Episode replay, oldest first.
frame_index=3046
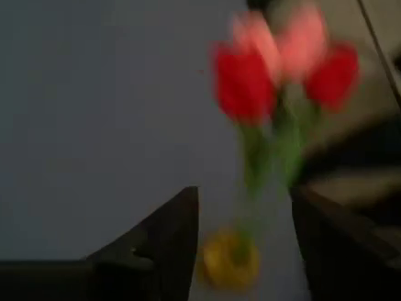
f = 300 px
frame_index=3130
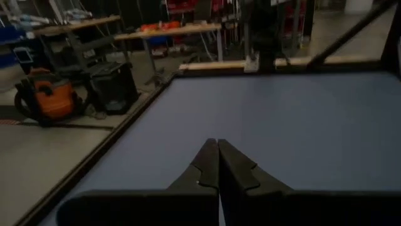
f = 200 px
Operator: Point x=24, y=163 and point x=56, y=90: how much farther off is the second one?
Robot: 49.3 centimetres
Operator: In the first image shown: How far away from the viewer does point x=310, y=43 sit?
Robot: 19.2 centimetres
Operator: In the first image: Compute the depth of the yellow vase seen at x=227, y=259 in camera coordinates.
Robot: 34.0 centimetres
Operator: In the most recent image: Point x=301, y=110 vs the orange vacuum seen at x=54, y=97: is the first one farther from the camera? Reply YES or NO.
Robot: NO
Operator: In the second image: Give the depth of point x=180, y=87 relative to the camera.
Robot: 74.7 centimetres
